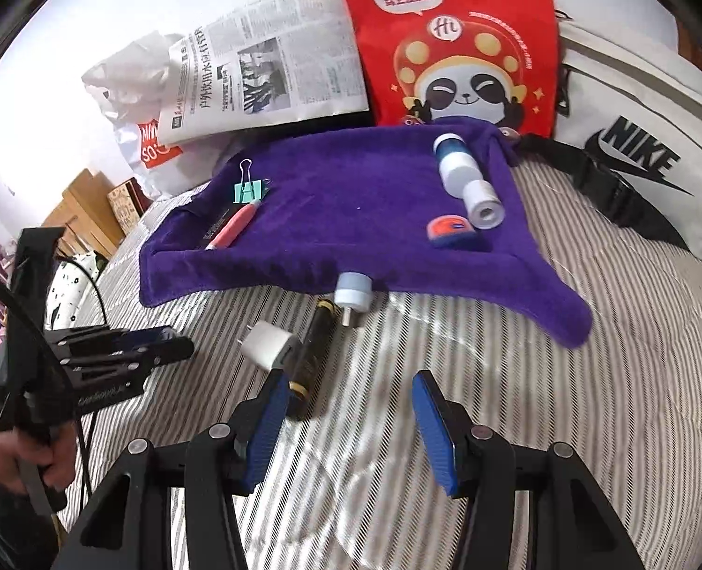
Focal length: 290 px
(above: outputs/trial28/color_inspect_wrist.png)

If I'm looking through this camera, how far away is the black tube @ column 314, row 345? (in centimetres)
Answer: 16.6
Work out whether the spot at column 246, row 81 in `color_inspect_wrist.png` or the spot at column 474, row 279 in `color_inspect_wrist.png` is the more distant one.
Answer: spot at column 246, row 81 in `color_inspect_wrist.png`
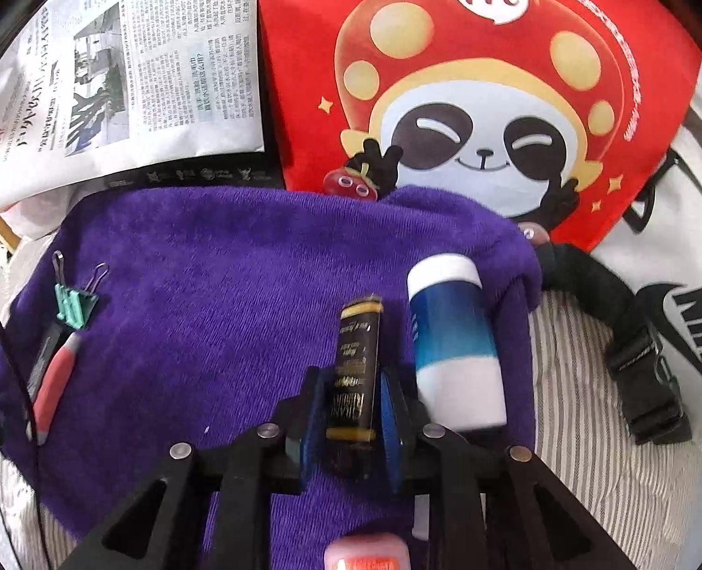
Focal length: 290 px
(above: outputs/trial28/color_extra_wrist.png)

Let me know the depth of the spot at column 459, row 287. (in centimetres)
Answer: 11.6
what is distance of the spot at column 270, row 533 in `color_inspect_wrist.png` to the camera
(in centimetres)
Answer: 11.2
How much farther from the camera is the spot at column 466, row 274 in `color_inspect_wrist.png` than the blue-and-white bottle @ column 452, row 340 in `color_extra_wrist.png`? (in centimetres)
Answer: 5.8
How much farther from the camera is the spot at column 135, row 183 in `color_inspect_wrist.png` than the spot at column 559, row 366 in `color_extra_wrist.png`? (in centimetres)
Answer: 49.2
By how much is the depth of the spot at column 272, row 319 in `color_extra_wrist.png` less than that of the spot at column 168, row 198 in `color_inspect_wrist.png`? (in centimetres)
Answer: 29.2
